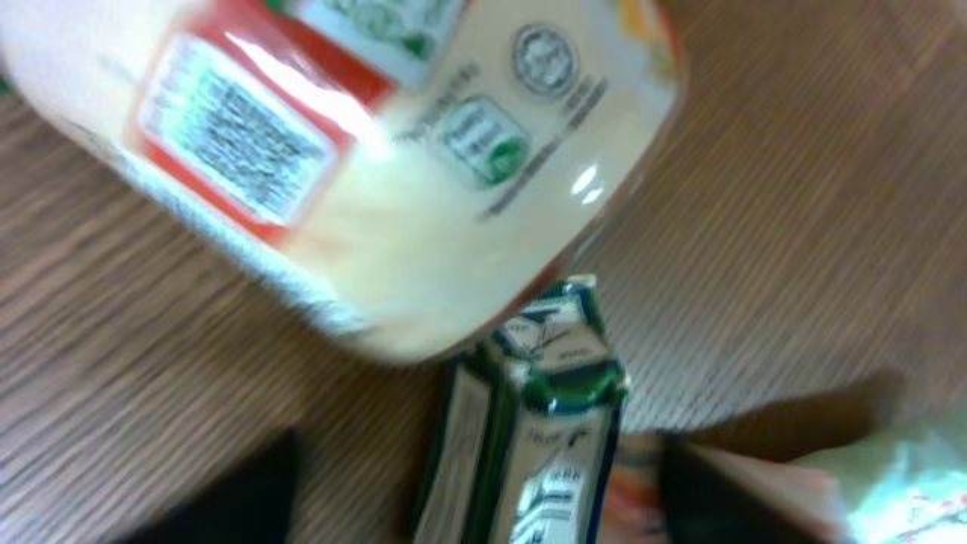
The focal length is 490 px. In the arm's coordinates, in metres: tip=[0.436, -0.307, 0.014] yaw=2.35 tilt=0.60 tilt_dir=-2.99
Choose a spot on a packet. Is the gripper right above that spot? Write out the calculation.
Packet: at (390, 142)
Where the gripper would land: (477, 450)
Error right in the picture ≈ -0.026 m
Error up in the picture ≈ 0.045 m
Picture right, in the arm's axes = (cos(yaw), sin(yaw)) = (cos(2.35), sin(2.35)) = (-0.703, 0.711)
Picture up, in the arm's axes = (-sin(yaw), cos(yaw)) = (-0.711, -0.703)
Move = error right × picture right + error up × picture up = -0.026 × (-0.703, 0.711) + 0.045 × (-0.711, -0.703) = (-0.014, -0.050) m
Target = tip + move = (0.436, -0.307) + (-0.014, -0.050) = (0.422, -0.357) m
Length of the move = √((-0.014)² + (-0.050)²) = 0.052 m
Lined up (within 0.02 m)? 0.052 ≥ 0.02, so no
